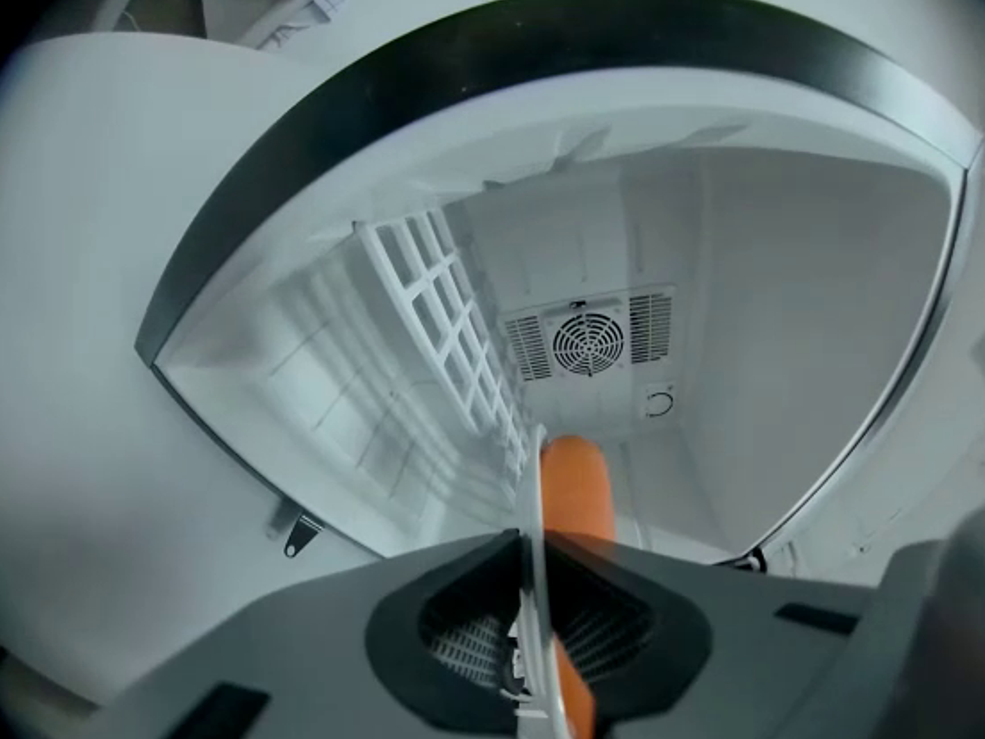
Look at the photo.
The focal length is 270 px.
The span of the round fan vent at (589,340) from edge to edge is 8 cm.
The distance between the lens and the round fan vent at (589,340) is 30 cm.
